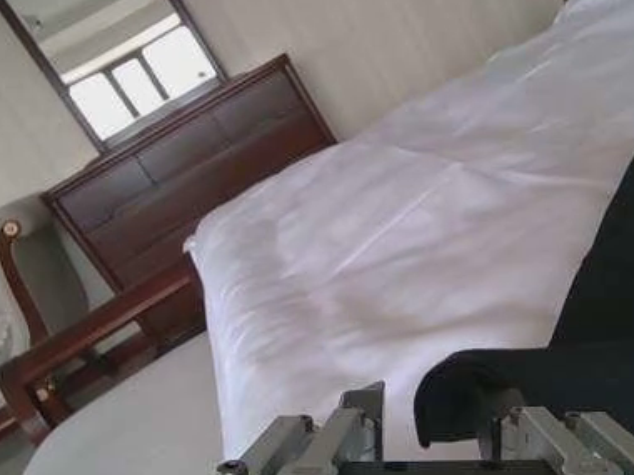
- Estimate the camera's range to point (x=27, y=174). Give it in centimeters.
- 318.7 centimeters
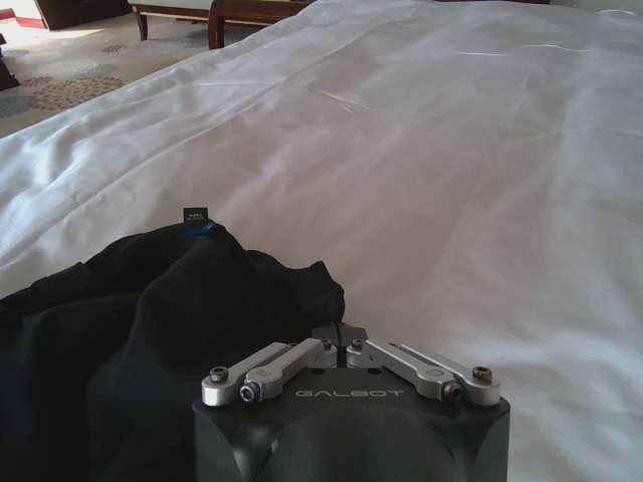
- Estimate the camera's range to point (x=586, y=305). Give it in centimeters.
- 27.1 centimeters
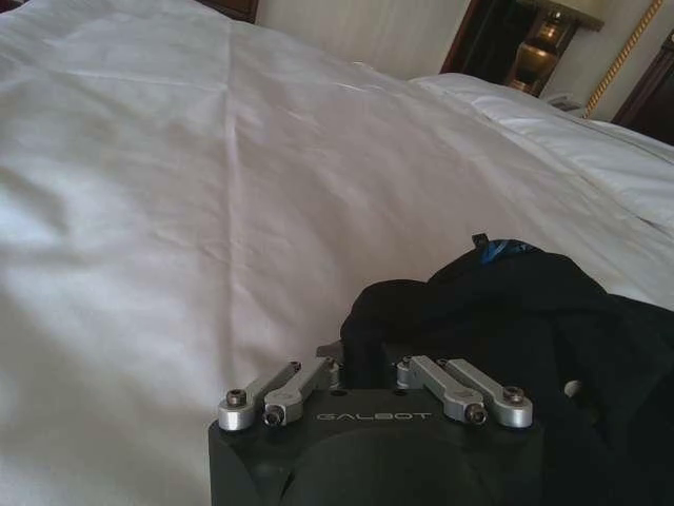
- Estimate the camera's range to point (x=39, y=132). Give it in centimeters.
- 30.6 centimeters
